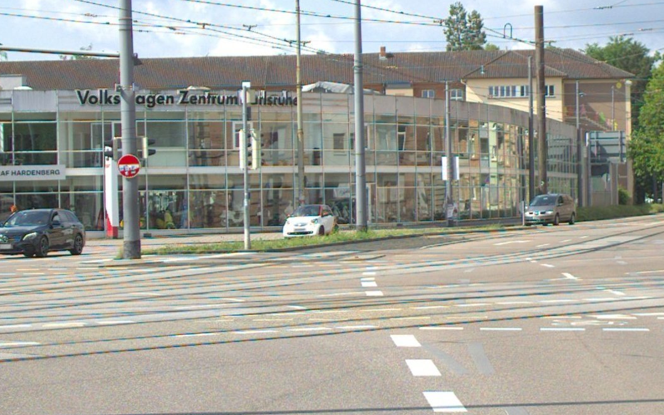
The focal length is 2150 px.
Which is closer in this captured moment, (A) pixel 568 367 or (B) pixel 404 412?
(B) pixel 404 412

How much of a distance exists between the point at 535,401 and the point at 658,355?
4.48 metres

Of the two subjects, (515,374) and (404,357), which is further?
(404,357)

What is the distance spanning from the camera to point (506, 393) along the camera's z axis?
17.7 meters

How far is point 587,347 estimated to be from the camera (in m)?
22.1

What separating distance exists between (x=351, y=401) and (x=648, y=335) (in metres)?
7.48

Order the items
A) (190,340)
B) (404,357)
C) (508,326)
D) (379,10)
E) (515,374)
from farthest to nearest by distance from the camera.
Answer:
(379,10) > (508,326) > (190,340) > (404,357) > (515,374)

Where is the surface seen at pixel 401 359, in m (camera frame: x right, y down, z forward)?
(0.66, 1.44, 20.47)

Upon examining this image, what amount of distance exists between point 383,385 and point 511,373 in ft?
5.47

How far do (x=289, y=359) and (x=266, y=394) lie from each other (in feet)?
9.93

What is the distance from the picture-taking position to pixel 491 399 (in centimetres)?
1722

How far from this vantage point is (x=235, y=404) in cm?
1675

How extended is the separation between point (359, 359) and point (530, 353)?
1923 mm

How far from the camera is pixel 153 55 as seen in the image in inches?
2205

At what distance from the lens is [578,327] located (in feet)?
81.7

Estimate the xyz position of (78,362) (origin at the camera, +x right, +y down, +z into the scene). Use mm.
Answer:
(-2406, 1459, 20346)

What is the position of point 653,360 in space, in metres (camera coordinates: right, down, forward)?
(3.08, 1.46, 20.56)

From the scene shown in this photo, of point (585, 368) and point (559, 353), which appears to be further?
point (559, 353)

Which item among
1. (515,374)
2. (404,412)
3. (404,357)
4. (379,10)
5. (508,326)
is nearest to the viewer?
(404,412)

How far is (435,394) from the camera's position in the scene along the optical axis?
17633 millimetres

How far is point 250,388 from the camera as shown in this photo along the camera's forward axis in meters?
18.1

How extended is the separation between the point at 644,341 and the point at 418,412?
7.11 m

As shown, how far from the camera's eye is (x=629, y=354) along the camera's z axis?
21.2m
